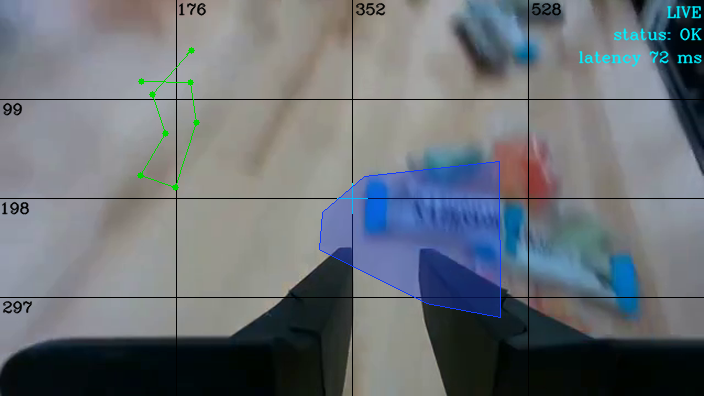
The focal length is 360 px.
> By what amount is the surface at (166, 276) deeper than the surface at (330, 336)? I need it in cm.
Approximately 11.6 centimetres
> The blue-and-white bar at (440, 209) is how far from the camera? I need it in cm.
Approximately 20.2 centimetres
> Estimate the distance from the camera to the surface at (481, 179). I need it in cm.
Approximately 23.8 centimetres
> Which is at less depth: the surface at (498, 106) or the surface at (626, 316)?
The surface at (626, 316)
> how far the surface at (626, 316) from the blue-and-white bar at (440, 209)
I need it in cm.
Approximately 12.1 centimetres
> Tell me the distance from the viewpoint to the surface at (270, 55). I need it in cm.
Approximately 28.6 centimetres
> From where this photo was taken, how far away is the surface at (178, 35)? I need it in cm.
Approximately 28.4 centimetres
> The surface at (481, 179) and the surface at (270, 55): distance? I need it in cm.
Approximately 19.0 centimetres
